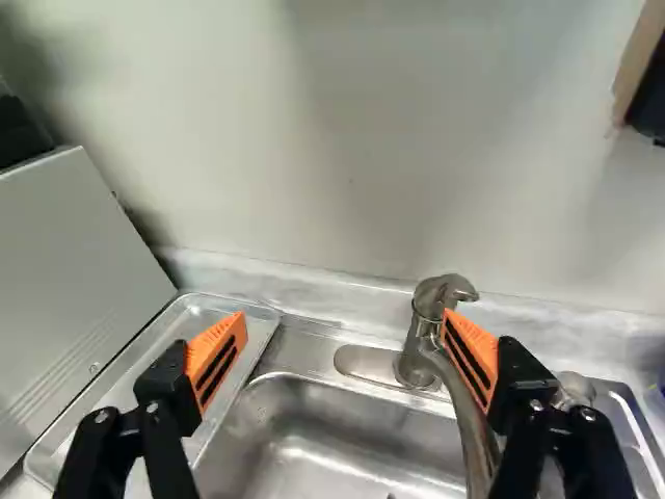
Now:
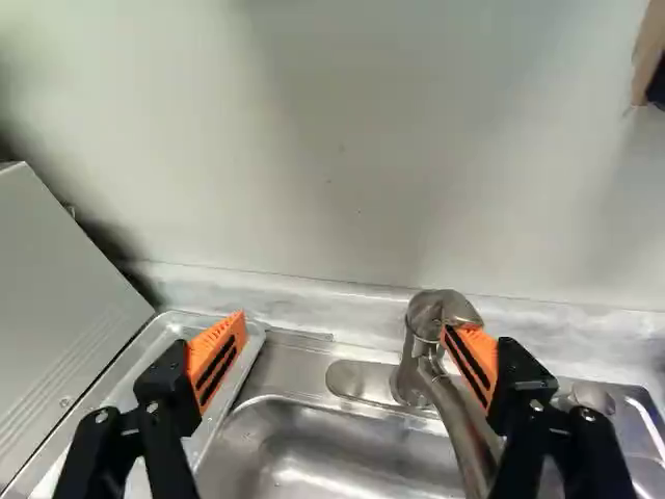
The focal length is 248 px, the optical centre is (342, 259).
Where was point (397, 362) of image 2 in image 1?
[399, 348]
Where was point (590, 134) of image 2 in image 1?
[577, 150]
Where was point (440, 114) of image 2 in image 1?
[449, 128]
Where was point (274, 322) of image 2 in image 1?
[288, 309]
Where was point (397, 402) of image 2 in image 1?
[399, 383]
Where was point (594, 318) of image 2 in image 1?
[582, 316]
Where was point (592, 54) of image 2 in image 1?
[578, 84]
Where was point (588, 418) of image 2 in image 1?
on the gripper
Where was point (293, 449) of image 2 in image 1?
[299, 427]
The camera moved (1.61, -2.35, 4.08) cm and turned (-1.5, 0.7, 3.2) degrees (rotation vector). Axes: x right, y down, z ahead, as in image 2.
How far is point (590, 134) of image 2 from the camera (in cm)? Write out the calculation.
In image 1: (577, 150)
Lens distortion: too large to triangulate
Estimated depth ≈ 21.0 cm
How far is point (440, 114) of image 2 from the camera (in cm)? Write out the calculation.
In image 1: (449, 128)
Lens distortion: small
Without the rotation = (449, 128) rotated by (1.5, -0.7, -3.2) degrees = (439, 114)
Disparity in x = 439 - 440 = -1 px, too small to triangulate
Estimated depth ≈ 22.6 cm
